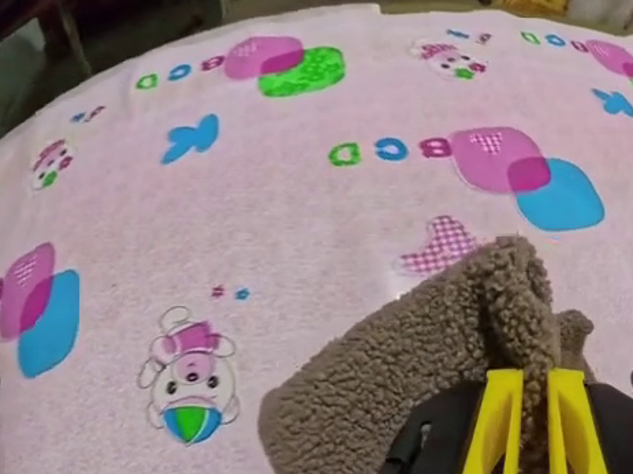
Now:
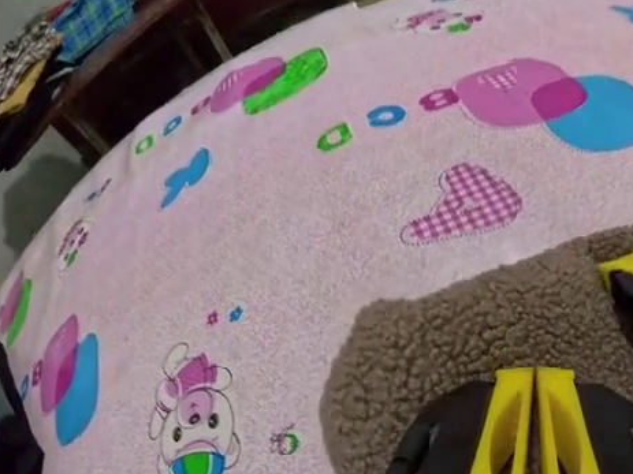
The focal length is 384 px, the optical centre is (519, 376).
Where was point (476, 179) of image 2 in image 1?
[455, 232]
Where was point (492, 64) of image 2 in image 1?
[485, 125]
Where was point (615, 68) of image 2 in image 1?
[578, 156]
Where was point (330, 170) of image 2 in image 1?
[338, 185]
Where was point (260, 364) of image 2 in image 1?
[263, 342]
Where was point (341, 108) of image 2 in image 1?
[353, 126]
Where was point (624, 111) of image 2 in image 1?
[574, 197]
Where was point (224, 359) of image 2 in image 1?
[228, 331]
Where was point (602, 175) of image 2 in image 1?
[545, 251]
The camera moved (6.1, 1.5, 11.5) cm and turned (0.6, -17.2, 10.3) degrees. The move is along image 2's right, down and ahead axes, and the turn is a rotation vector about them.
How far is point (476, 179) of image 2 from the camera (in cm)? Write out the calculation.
Same point in image 1: (455, 232)
Lens distortion: too large to triangulate
Depth by eye ≈ 29.8 cm
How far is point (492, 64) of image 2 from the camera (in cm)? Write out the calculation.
Same point in image 1: (485, 125)
Lens distortion: too large to triangulate
Depth by eye ≈ 34.7 cm
